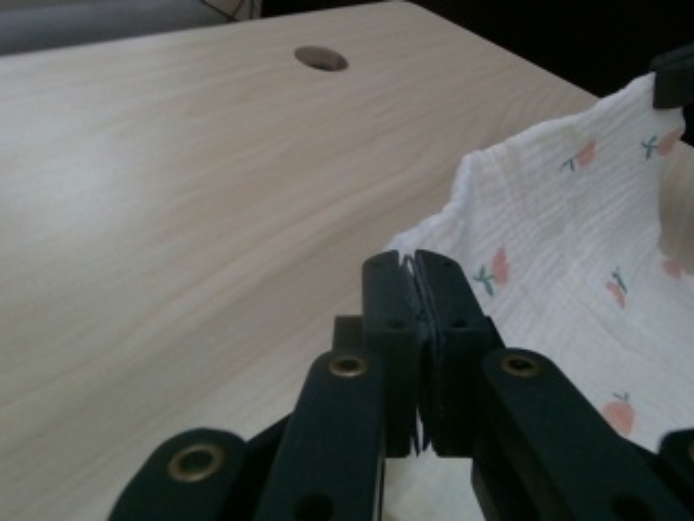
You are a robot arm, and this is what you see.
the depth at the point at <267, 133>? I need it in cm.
About 32.1 centimeters
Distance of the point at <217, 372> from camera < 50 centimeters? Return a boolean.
True
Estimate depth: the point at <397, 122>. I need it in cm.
About 37.0 centimeters
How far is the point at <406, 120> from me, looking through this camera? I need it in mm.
About 377 millimeters
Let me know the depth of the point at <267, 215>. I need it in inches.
About 10.4 inches
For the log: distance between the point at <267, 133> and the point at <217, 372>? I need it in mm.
About 184 millimeters
